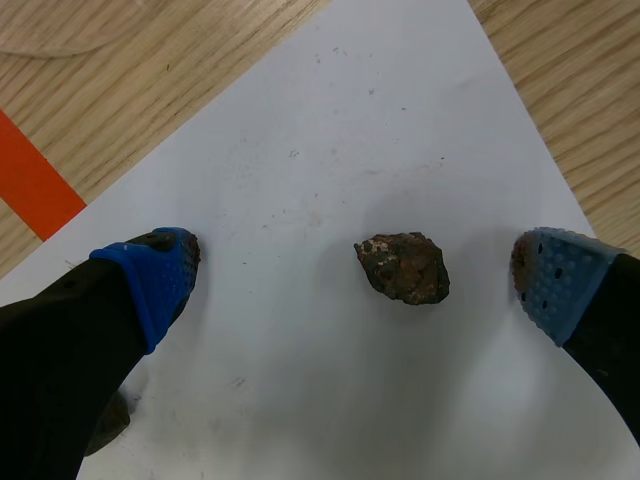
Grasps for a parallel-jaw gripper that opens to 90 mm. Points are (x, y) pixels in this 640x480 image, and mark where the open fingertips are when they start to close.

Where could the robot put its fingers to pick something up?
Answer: [[381, 314], [423, 192]]

